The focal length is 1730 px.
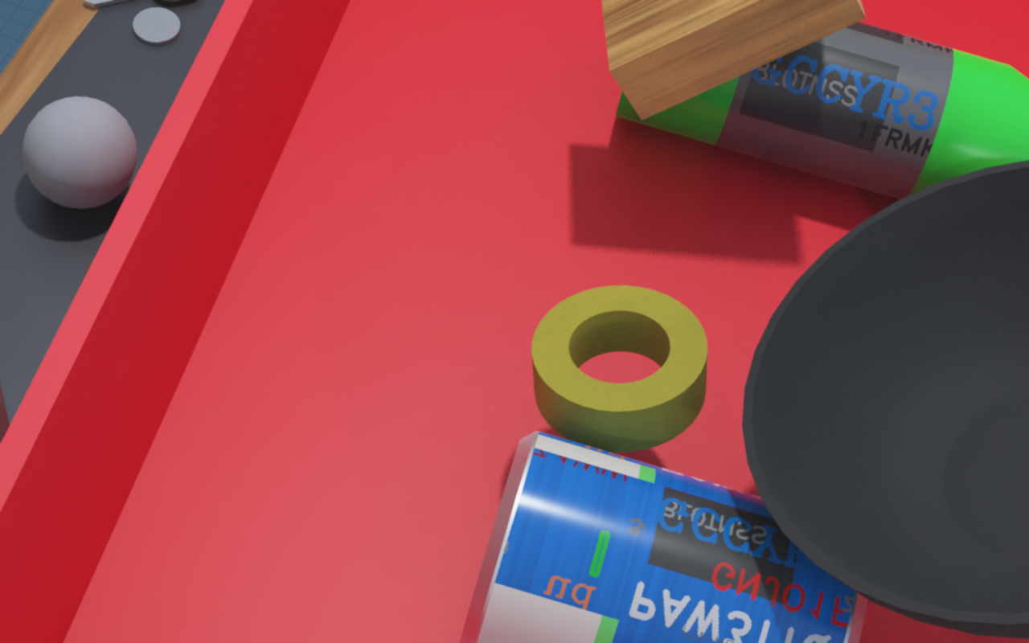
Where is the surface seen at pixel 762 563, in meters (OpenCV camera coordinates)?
(0.071, 0.070, 0.497)

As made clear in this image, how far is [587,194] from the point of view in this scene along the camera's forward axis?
0.659 m

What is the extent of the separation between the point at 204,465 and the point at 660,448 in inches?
6.15

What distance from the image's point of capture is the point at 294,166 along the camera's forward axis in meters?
0.647

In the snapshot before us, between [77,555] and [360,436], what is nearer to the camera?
[77,555]

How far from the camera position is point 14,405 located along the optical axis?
0.579 metres

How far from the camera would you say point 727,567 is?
0.495 meters

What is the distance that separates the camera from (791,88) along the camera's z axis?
633 millimetres

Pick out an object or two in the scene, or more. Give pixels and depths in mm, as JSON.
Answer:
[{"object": "coin", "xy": [156, 26], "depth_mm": 677}]

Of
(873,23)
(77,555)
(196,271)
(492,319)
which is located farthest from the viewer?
(873,23)

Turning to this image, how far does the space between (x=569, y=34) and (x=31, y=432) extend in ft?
1.093

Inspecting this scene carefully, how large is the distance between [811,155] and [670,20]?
0.298 ft

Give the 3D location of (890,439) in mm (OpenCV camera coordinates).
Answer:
(118, 37, 540)

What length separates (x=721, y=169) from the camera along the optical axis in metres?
0.674

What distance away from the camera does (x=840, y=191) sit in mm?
676

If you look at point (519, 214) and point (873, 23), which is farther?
point (873, 23)

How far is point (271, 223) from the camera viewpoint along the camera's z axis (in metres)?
0.631

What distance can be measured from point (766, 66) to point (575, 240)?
0.312 ft
